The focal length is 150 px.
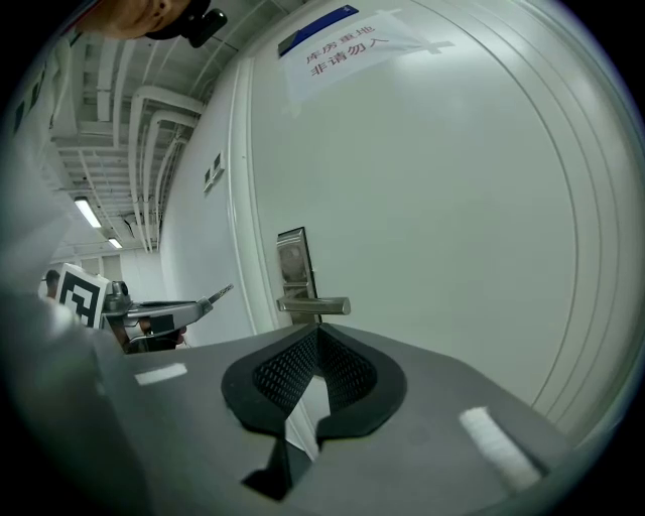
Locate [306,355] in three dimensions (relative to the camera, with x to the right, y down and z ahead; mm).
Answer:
(-11, 66, 89)

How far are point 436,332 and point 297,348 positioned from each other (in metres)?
0.207

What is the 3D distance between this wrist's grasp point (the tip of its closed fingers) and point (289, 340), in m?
0.027

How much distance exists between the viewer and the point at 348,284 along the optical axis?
9.45 inches

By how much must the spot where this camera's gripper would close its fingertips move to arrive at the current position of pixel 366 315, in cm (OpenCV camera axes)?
(7.7, 4.6, 12.2)

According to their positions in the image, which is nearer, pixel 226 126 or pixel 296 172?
pixel 296 172

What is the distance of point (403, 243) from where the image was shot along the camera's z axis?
18.9 centimetres

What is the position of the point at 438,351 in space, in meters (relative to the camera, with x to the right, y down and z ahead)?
(0.173, 0.144, 0.171)

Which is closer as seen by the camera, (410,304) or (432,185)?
(432,185)

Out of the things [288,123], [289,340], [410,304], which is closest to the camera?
[289,340]

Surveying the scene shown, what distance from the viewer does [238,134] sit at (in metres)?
0.355

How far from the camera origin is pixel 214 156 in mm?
478

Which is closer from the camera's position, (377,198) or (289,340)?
(289,340)

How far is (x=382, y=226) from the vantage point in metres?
0.202

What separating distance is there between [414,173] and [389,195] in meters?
0.045

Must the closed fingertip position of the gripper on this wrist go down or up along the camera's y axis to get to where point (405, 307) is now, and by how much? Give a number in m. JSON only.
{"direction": "down", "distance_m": 0.024}

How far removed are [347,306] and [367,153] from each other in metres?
0.219

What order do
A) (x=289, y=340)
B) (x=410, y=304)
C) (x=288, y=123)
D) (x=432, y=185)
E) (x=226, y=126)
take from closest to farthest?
(x=289, y=340) → (x=432, y=185) → (x=410, y=304) → (x=288, y=123) → (x=226, y=126)

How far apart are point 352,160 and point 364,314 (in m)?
0.244

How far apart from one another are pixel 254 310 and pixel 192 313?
8.78 inches

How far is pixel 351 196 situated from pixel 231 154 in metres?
0.406

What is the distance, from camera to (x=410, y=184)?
174 millimetres

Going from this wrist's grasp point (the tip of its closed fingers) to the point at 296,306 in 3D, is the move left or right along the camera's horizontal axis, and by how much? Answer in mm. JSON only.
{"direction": "left", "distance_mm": 32}

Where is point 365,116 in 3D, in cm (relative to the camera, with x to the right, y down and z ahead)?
(6.7, -21.8, 18.7)

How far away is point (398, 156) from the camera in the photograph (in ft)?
0.577

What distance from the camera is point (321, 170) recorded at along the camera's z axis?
0.240m

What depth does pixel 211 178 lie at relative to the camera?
48.9 cm
